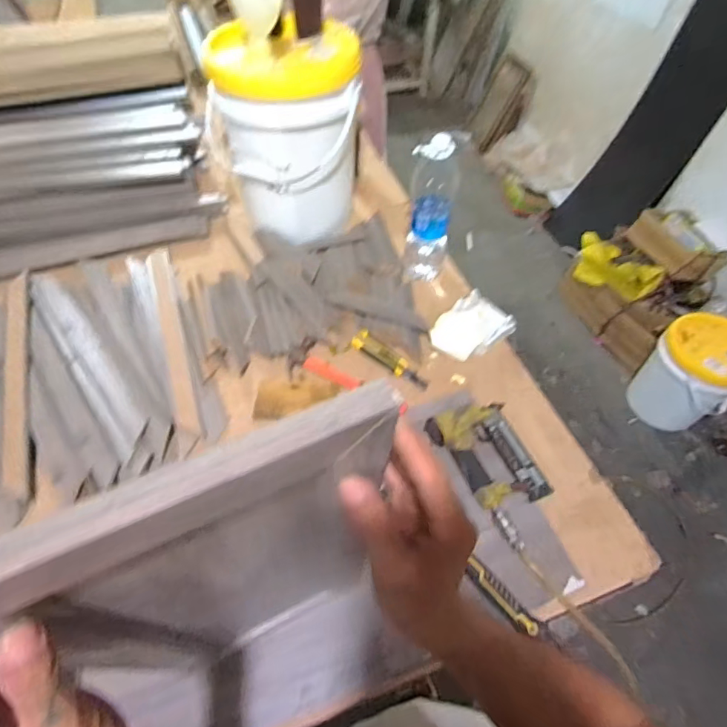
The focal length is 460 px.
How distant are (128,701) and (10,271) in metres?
0.850

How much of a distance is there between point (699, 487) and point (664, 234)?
1.019 metres

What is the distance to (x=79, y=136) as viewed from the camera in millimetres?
1117

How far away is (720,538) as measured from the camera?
1.623 m

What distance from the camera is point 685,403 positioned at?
5.636 ft

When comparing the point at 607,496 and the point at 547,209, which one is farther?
the point at 547,209

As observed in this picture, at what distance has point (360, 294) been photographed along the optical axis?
38.14 inches

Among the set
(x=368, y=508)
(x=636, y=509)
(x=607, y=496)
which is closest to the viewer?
(x=368, y=508)

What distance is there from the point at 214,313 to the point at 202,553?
71.9 centimetres

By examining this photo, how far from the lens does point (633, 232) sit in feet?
6.685

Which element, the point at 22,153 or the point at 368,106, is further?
the point at 368,106

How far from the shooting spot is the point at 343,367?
0.907m

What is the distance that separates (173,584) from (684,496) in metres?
1.908

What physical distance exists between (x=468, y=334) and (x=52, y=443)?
0.767m

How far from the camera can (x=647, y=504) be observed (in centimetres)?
170.7

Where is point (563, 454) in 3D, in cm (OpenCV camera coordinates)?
(35.0, 15.9, 80.5)

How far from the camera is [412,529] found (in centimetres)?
26.9

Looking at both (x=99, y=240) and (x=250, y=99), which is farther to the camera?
(x=99, y=240)

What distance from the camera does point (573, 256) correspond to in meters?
2.069

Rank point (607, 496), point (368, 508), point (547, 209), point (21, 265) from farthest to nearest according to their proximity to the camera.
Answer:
1. point (547, 209)
2. point (21, 265)
3. point (607, 496)
4. point (368, 508)

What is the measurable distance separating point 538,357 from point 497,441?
1.382m

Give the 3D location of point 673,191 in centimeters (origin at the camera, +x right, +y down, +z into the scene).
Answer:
(145.1, -80.2, 214.6)

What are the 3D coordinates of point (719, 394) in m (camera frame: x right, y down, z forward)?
(1.250, 0.108, 1.610)
